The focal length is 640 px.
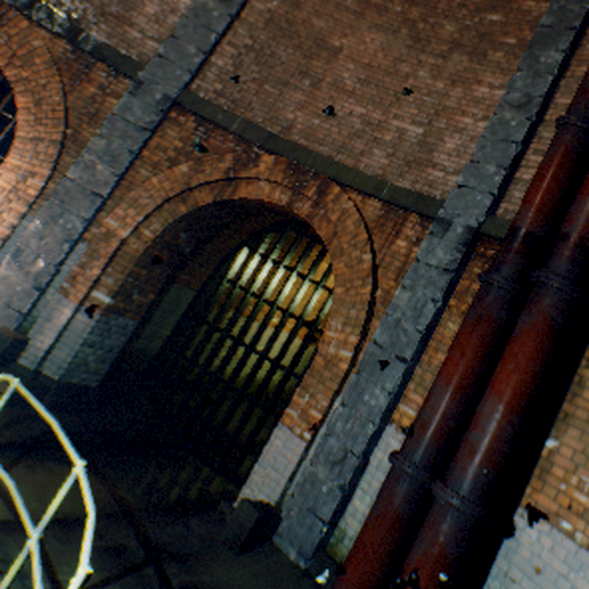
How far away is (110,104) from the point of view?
10.4 m

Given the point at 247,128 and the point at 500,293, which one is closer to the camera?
the point at 500,293

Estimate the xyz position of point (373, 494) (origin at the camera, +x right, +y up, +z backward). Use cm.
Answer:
(94, -215, -755)

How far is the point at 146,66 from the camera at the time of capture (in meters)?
10.2

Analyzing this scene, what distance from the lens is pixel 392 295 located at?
330 inches

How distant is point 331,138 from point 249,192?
58.6 inches

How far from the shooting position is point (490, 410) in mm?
5827

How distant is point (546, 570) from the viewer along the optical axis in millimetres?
5488

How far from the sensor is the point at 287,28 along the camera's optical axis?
10.2 m

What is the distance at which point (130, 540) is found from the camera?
7.66 m

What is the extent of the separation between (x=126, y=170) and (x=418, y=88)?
4.61 metres

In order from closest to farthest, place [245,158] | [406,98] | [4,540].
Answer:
[4,540] < [406,98] < [245,158]

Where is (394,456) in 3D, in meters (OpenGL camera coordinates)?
(1.05, -1.56, -6.66)

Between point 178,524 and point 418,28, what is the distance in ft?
25.1

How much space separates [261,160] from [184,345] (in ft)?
14.9

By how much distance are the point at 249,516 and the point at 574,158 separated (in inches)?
211

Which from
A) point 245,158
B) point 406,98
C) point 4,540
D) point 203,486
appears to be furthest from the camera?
point 203,486

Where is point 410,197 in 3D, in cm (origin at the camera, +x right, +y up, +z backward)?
(161, 134, -861)

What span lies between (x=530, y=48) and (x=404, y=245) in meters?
3.32

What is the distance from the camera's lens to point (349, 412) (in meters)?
7.96

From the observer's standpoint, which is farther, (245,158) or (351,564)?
(245,158)

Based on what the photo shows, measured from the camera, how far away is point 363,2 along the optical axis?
10.0m
